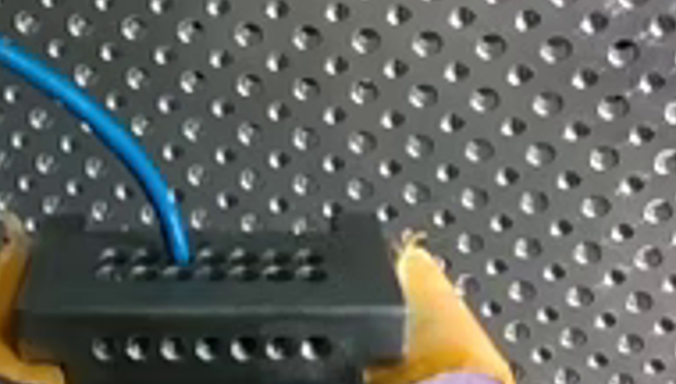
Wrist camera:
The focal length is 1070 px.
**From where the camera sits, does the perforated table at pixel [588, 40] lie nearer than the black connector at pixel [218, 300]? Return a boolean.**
False

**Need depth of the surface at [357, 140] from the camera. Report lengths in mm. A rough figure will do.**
388 millimetres from the camera.

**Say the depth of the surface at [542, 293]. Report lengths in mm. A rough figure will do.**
Looks like 413 millimetres.

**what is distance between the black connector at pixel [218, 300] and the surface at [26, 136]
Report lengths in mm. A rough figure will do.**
That's roughly 308 millimetres.

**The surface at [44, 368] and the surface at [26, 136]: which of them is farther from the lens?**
The surface at [26, 136] lies farther out.

